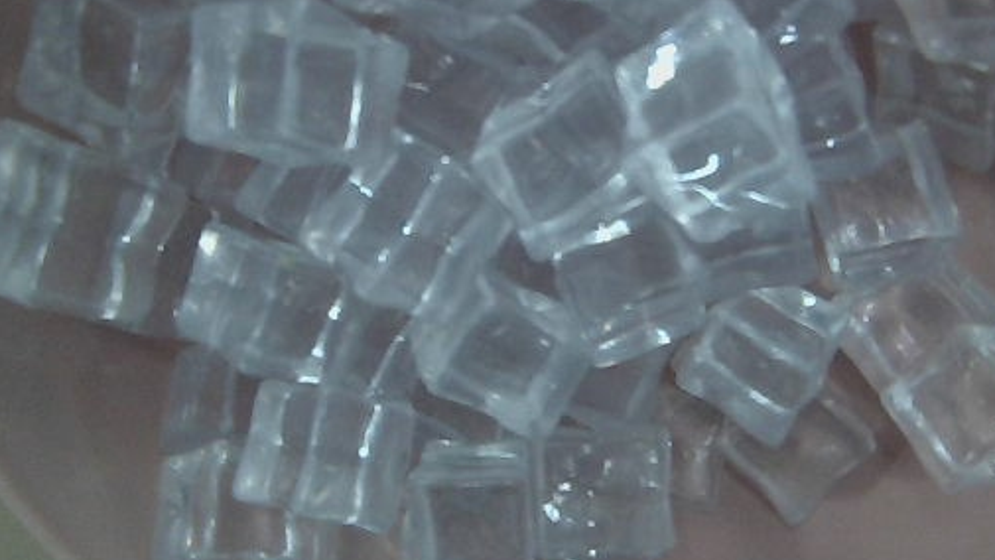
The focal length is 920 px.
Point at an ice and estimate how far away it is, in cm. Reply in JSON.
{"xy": [765, 348], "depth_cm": 16.7}
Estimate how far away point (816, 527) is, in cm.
18.9
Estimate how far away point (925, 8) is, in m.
0.137
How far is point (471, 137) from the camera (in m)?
0.146
